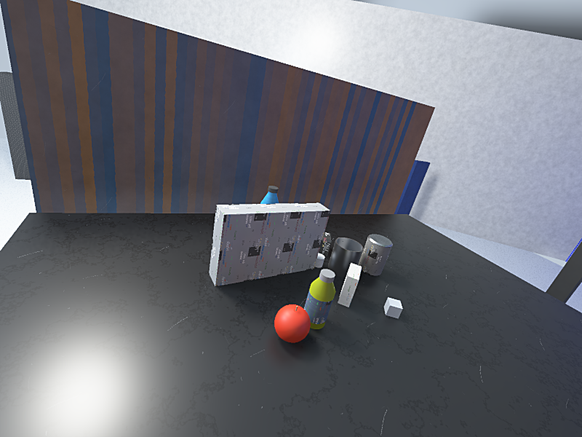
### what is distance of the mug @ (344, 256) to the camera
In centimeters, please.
77.4 centimetres

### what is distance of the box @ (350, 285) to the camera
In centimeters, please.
65.9 centimetres

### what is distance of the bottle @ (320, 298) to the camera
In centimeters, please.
56.0 centimetres

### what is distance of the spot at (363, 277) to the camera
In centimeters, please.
81.8 centimetres

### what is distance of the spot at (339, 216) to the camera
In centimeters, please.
124.4 centimetres

